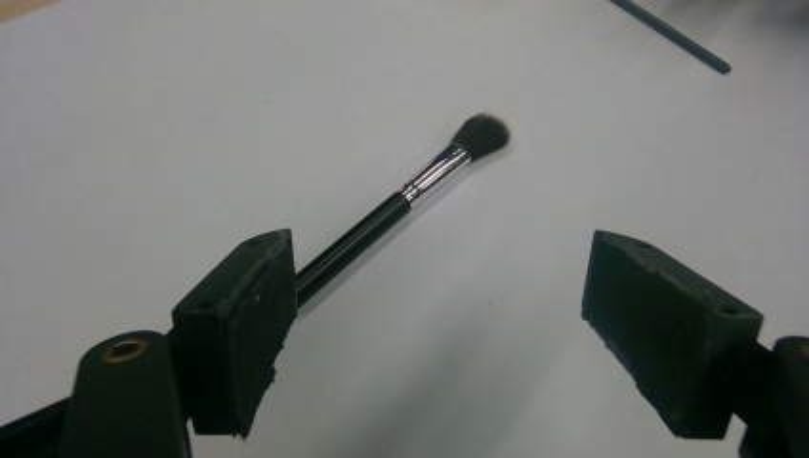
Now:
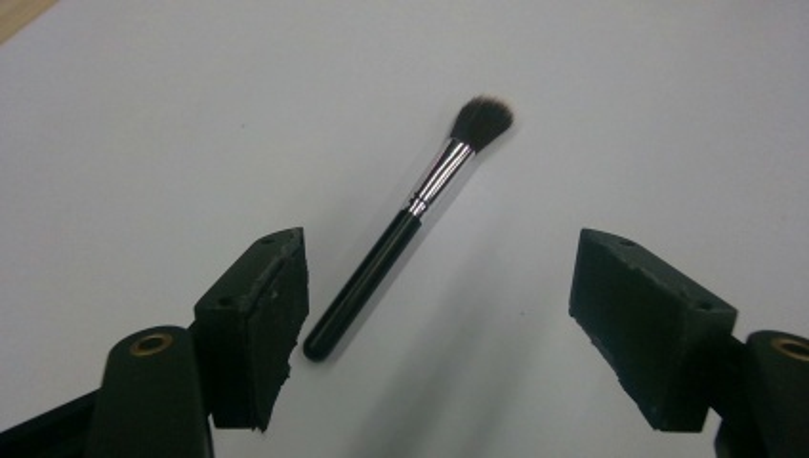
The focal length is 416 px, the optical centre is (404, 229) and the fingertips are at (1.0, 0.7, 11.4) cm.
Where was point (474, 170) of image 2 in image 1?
[467, 176]
